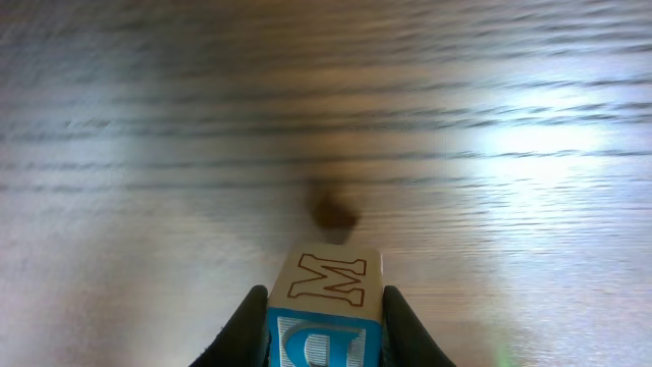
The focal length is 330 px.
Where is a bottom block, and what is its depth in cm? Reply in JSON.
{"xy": [318, 339], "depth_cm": 7.9}
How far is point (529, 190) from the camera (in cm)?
9.7
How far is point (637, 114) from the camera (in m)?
0.078
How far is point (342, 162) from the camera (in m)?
0.094
